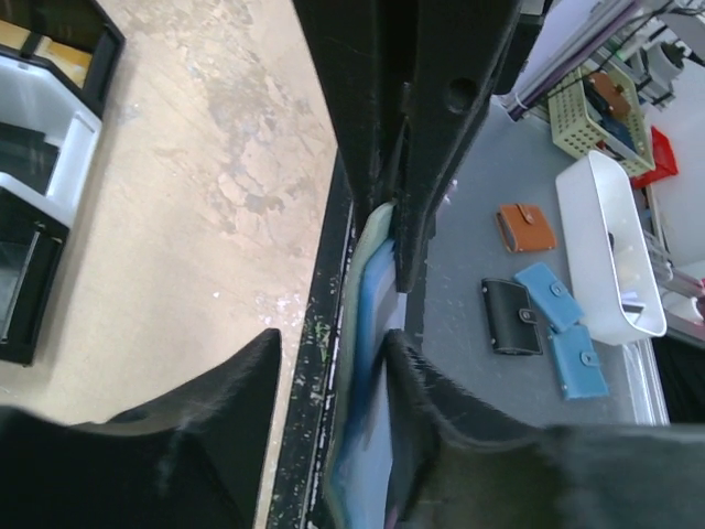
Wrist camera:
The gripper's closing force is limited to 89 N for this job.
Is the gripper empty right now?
No, it is pinching a thin, flexible item.
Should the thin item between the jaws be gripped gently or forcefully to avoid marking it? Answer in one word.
Gently
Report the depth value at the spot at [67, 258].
about 15.2 inches
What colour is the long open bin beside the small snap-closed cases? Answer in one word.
White
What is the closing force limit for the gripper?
89 N
